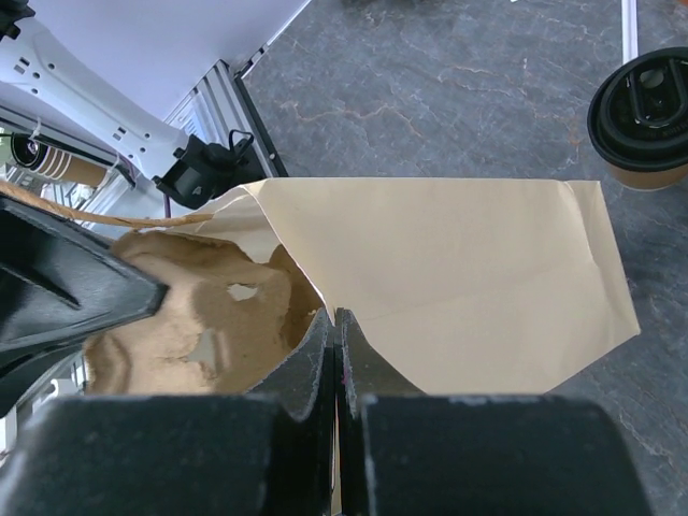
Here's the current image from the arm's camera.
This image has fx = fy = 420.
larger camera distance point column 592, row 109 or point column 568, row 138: point column 568, row 138
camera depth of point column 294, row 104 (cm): 65.1
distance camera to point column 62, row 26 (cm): 64.1
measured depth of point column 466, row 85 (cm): 49.6
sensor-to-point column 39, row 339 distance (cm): 16.8
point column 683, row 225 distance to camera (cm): 35.6
